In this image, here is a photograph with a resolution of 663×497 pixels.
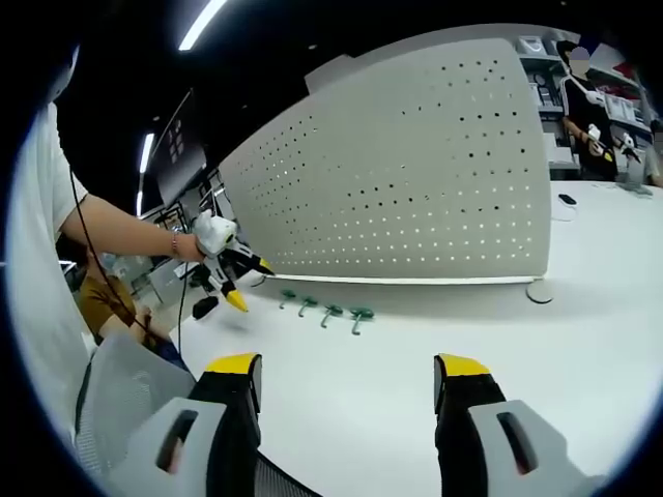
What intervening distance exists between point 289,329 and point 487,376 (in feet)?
1.15

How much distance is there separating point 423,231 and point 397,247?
57mm

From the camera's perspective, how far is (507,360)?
0.17 meters

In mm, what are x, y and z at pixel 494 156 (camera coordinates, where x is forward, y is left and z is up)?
(218, -199, 130)

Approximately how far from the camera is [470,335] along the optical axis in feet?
0.76

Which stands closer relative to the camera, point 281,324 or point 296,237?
point 281,324

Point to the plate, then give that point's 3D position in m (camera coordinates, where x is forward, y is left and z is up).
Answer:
[414,176], at (0.294, -0.104, 0.114)

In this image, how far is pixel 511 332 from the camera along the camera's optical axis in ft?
0.67

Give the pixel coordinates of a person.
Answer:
(593,114)

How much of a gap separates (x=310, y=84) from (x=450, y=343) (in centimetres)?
338.5

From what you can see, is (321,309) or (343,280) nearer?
(321,309)

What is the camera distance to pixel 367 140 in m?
0.30

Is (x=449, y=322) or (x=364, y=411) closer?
(x=364, y=411)

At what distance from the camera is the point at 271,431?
184 millimetres

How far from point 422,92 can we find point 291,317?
0.44 m

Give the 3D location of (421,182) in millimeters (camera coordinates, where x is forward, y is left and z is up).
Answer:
(293, -112, 105)

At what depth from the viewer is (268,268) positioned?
1.575 ft

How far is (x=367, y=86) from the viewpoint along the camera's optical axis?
0.25 metres

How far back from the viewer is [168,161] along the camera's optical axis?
71.8 centimetres

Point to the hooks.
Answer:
(329,311)
